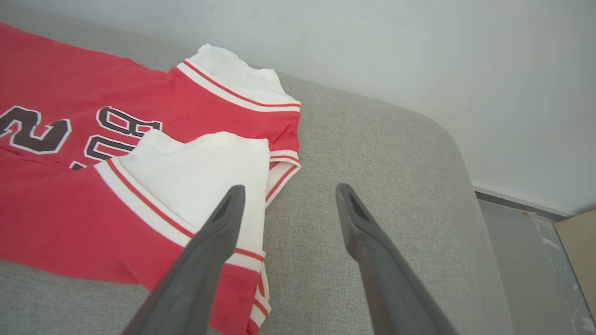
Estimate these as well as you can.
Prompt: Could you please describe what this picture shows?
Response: A red and white garment with printed characters lies on a grey surface beside a pale wall, with two dark gripper fingers reaching in from the bottom.

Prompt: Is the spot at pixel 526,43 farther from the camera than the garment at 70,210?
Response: Yes

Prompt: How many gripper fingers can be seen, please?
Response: Two

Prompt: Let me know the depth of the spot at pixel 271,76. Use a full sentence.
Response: The distance between the lens and the spot at pixel 271,76 is 33 cm.

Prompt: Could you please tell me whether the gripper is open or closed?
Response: Open

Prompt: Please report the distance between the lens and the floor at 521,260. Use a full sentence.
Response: The z-distance from the camera to the floor at 521,260 is 71 cm.

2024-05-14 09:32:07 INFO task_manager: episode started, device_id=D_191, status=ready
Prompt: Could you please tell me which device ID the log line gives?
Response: The device ID in the log line is D_191.

